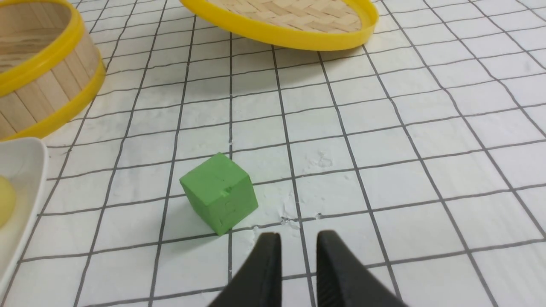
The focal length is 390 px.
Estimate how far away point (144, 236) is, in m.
0.27
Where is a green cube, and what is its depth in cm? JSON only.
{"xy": [216, 184], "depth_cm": 25.0}
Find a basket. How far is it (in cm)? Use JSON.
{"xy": [52, 67], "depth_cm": 35.9}
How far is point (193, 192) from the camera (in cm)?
24.8
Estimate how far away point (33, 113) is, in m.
0.36
